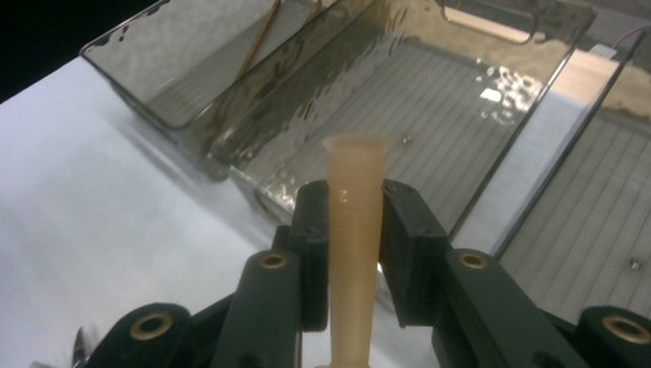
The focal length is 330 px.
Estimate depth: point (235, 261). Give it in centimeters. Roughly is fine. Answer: 26
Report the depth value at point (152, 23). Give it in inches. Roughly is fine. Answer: 13
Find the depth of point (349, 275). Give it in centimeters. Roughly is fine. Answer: 8
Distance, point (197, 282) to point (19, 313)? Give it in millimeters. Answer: 140
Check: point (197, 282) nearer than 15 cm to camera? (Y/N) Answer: N
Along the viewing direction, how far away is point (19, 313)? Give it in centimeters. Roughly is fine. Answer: 25
